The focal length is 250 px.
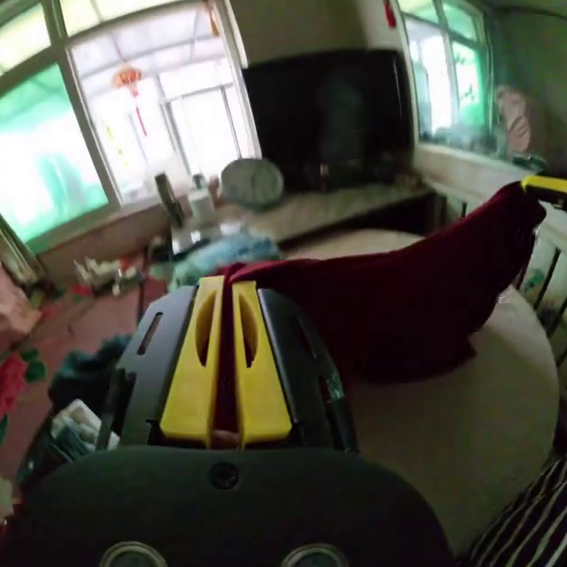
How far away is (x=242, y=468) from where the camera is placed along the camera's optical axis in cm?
4.7

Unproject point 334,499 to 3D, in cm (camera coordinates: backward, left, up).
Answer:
(-4.4, -1.4, -4.7)

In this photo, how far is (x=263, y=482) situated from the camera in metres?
0.05

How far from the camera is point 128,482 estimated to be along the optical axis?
3.8 cm

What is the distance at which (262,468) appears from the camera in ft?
0.16

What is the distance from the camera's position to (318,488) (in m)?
0.05

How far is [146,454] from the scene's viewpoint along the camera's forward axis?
45 mm

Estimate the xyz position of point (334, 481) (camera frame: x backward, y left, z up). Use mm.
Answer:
(-48, -14, -45)

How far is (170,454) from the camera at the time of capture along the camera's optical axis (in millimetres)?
46

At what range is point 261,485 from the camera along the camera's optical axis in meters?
0.04

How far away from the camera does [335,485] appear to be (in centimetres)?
4.7
